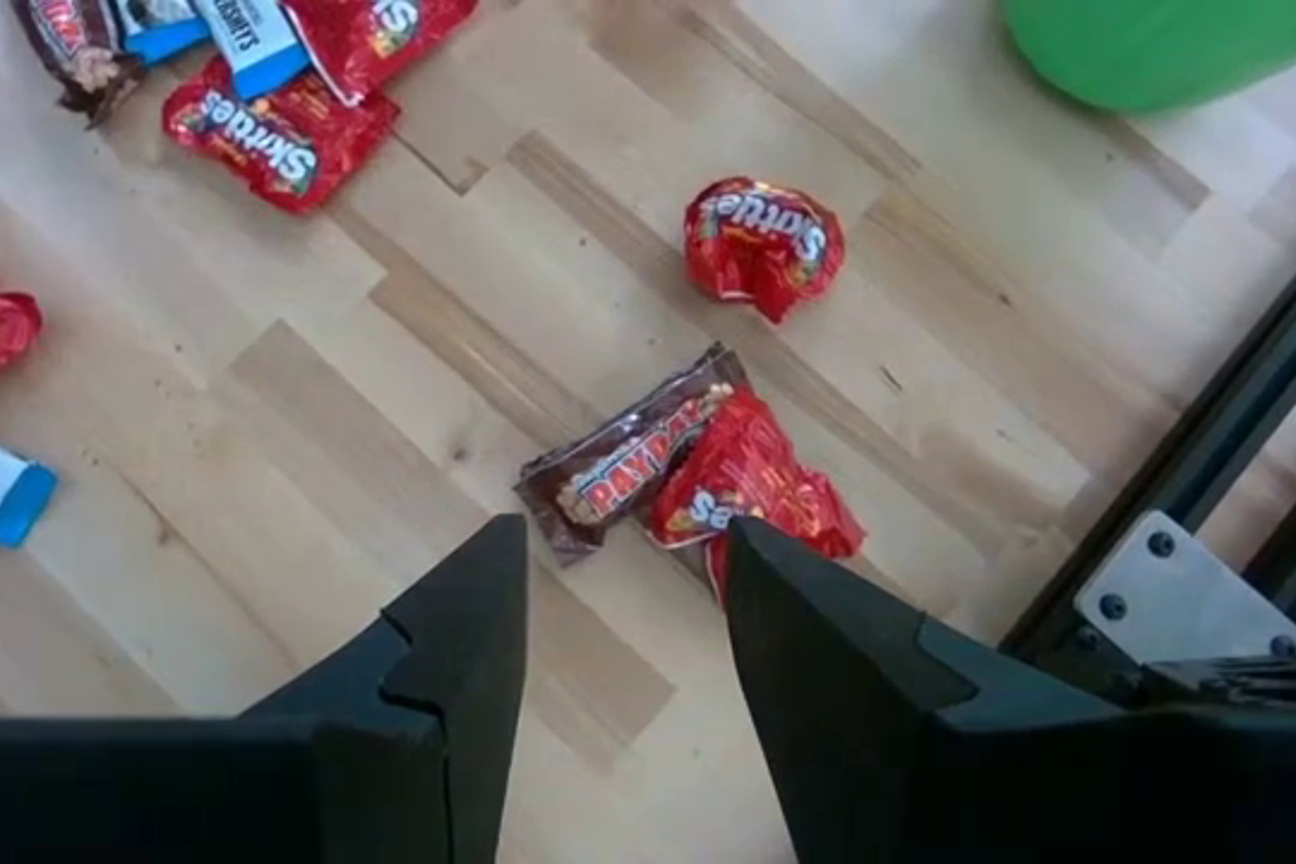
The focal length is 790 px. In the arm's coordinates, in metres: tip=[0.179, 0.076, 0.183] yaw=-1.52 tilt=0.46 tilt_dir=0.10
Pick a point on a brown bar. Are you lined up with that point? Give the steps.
Brown bar: at (634, 457)
Going straight down, the gripper lands at: (611, 524)
Gap right in the picture ≈ 0.008 m
Gap up in the picture ≈ 0.025 m
Picture right, in the arm's axes = (cos(yaw), sin(yaw)) = (cos(-1.52), sin(-1.52)) = (0.051, -0.999)
Picture up, in the arm's axes = (-sin(yaw), cos(yaw)) = (0.999, 0.051)
Move = gap right × picture right + gap up × picture up = 0.008 × (0.051, -0.999) + 0.025 × (0.999, 0.051) = (0.025, -0.007) m
New position = tip + move = (0.179, 0.076) + (0.025, -0.007) = (0.204, 0.069) m
Distance to move = √(0.025² + (-0.007)²) = 0.026 m
Lined up (within 0.02 m)? 0.026 ≥ 0.02, so no
